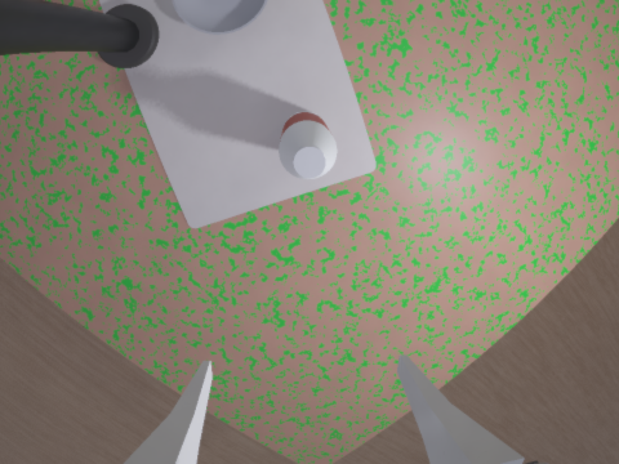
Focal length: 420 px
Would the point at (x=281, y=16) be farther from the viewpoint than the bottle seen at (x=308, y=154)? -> Yes.
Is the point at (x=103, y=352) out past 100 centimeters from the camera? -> Yes.
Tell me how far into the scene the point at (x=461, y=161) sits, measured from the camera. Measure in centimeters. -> 58.3 centimeters.
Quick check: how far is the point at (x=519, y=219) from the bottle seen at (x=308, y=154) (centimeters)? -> 41.0 centimeters.
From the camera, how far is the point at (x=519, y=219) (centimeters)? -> 61.9 centimeters.
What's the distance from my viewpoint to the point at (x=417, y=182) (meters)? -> 0.593 meters.
